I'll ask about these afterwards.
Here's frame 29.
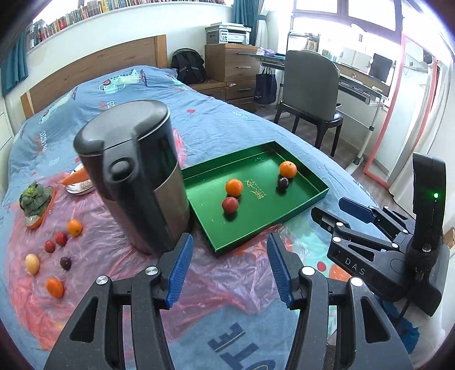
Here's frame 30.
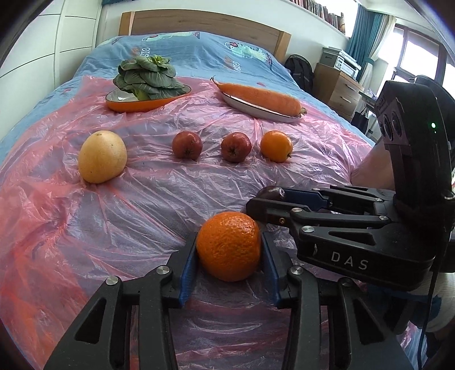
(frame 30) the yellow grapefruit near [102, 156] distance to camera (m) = 0.119
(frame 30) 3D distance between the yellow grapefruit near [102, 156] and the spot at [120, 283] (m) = 0.109
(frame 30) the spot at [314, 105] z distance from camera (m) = 0.633
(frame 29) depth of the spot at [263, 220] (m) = 0.345
